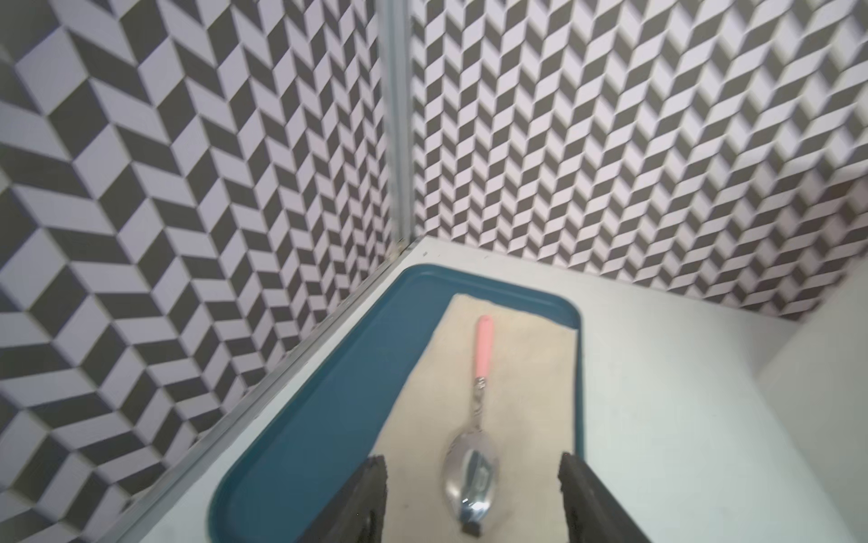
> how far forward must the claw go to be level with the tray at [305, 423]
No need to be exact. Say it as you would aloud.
twelve centimetres
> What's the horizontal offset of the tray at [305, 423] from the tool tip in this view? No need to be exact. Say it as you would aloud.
thirteen centimetres left
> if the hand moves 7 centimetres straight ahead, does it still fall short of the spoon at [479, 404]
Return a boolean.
true
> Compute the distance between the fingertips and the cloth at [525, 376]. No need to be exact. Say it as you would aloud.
nineteen centimetres
